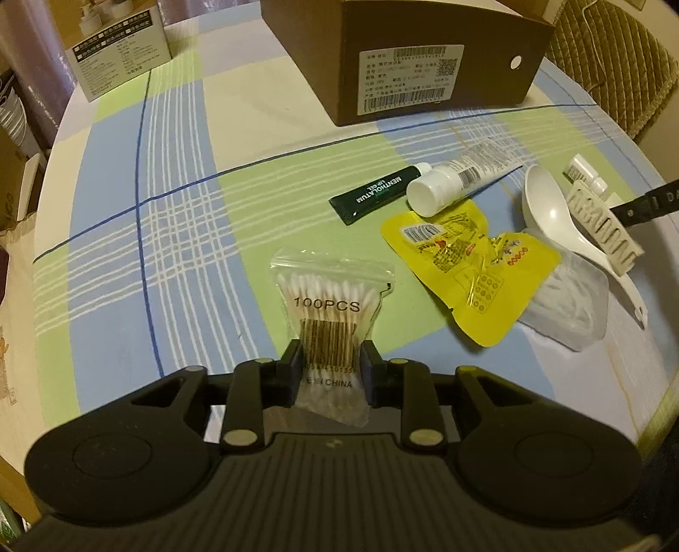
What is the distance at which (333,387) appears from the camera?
5.49 inches

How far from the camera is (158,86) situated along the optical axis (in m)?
0.285

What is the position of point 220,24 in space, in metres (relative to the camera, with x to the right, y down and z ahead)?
(-0.179, -0.388, 0.365)

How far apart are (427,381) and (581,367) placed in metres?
0.167

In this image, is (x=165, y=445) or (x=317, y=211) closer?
(x=165, y=445)

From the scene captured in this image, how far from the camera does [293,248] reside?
0.198 metres

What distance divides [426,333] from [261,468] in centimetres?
14.3

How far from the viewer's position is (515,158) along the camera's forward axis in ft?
0.811

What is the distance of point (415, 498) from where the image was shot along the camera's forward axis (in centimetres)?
4.3

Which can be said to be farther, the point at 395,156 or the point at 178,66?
the point at 178,66

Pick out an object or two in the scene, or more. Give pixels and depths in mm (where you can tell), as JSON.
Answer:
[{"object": "yellow sachet", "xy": [467, 263], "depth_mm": 171}, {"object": "dark green lip-gel tube", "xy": [373, 191], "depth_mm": 211}, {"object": "white tube", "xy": [450, 183], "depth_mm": 198}, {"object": "smaller printed carton", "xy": [123, 55], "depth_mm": 262}, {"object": "clear lidded case", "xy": [568, 302]}, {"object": "checked tablecloth", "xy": [178, 221], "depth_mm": 207}]

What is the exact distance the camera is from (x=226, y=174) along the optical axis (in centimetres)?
22.6

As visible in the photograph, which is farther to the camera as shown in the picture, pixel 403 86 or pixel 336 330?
pixel 403 86

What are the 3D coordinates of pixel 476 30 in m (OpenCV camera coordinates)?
(0.118, -0.198, 0.186)

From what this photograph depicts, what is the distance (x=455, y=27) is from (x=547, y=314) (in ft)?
0.725

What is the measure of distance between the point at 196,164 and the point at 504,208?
248mm

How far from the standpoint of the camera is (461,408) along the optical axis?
82mm

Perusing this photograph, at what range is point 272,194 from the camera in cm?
21.9
